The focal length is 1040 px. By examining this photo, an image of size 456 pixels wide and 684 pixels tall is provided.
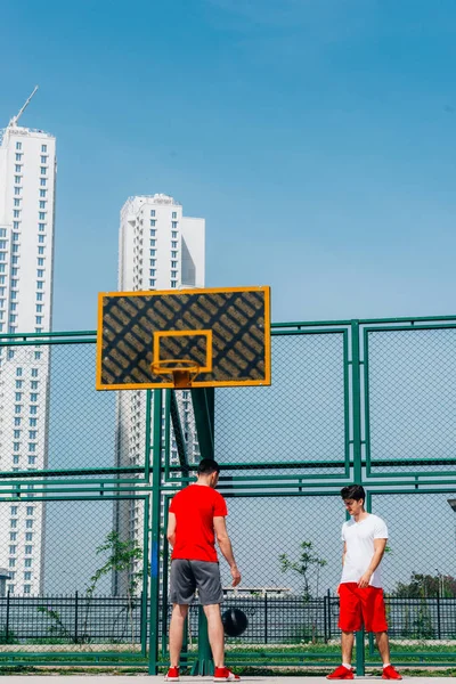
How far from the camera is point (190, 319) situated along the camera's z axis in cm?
1039

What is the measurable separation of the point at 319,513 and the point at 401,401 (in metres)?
1.43

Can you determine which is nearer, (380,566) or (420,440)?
(380,566)

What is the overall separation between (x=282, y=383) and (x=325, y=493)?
1.28 m

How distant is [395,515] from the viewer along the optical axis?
10.7 m

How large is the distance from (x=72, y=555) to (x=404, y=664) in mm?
3795

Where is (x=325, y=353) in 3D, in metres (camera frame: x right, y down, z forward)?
(1.03, 0.13, 10.98)

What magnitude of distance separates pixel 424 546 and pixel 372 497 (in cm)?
80

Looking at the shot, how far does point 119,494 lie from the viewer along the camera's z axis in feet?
38.0

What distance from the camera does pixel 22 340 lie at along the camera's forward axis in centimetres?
1223

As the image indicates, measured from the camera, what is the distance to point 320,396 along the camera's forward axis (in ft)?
35.7

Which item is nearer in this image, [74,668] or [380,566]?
[380,566]

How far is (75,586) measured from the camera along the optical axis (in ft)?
38.0

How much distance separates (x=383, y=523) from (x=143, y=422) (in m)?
3.81

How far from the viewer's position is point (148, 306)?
10492mm

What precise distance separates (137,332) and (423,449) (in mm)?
3181

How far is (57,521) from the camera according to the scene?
11586 millimetres

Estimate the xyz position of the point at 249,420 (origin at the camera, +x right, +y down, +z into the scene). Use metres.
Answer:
(0.22, 0.83, 11.06)

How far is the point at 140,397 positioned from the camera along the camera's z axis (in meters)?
12.6

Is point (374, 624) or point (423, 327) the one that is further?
point (423, 327)

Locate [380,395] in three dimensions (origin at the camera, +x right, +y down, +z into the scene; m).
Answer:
(1.58, 0.55, 10.79)
